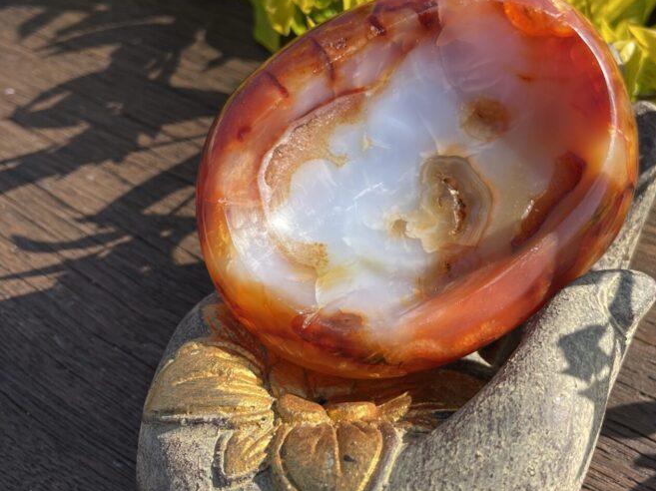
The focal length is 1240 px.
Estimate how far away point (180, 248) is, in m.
0.380
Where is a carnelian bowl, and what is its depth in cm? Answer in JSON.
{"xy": [414, 178], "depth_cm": 32.9}
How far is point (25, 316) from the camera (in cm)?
36.7
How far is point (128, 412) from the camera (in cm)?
34.3
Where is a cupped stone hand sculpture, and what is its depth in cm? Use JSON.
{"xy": [415, 437], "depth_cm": 29.3}
